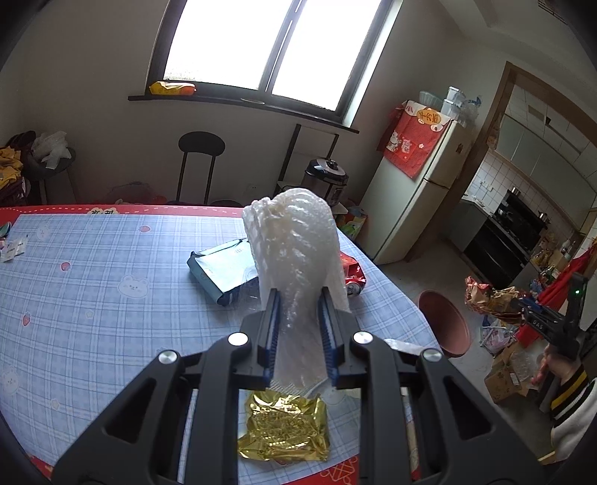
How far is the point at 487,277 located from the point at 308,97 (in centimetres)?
322.8

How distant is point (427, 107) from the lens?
1.292 m

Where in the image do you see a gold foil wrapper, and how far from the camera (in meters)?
(286, 425), 0.238 meters

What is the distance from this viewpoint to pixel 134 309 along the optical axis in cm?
31.0

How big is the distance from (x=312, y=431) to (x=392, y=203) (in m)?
1.721

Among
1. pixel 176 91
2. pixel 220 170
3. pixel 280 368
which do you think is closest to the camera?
pixel 280 368

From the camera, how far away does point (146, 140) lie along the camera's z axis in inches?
37.72

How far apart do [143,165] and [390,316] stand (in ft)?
4.487

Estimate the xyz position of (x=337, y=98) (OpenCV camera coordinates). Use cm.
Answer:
(30.6, -110.3, 153.4)

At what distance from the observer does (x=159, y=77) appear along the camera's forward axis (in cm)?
83.3

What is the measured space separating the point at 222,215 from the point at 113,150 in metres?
0.946

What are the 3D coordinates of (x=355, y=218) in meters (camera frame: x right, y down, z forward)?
(0.458, -0.170, 1.829)

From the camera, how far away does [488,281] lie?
7.937ft

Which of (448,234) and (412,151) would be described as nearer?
(412,151)

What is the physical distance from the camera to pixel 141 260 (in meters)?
0.390

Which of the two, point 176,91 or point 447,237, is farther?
point 447,237

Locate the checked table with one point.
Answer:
[93, 291]

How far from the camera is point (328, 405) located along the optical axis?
0.298 metres

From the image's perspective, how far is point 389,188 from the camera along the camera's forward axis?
1708 millimetres
